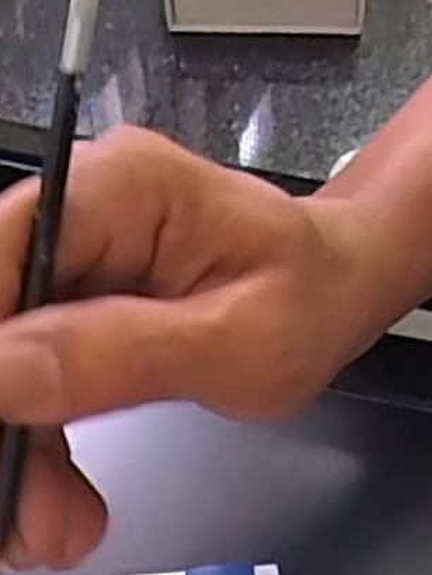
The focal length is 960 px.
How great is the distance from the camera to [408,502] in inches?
17.57

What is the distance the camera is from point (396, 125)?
1.032 ft

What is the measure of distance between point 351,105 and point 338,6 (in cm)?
5.7

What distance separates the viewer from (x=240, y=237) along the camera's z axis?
9.23 inches

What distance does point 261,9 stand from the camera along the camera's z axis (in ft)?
1.439

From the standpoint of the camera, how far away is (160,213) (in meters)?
0.227

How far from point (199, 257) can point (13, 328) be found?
0.053 meters

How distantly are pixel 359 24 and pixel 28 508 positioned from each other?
29.7 centimetres

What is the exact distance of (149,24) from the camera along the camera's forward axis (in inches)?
18.23

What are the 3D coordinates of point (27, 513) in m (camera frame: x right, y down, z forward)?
(-0.043, 0.052, 0.217)

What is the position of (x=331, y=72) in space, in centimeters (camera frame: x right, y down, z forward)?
(5.0, -9.4, 42.1)

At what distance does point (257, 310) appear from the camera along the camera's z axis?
22.5cm

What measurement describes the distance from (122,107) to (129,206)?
19.8 cm

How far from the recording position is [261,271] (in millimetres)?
232

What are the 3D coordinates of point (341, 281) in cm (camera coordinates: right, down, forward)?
(3.3, -0.2, 25.3)

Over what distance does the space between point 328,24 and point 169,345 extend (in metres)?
0.273

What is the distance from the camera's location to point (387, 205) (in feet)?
0.923

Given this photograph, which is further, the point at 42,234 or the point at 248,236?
the point at 248,236

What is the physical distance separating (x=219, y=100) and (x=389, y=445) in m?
0.170
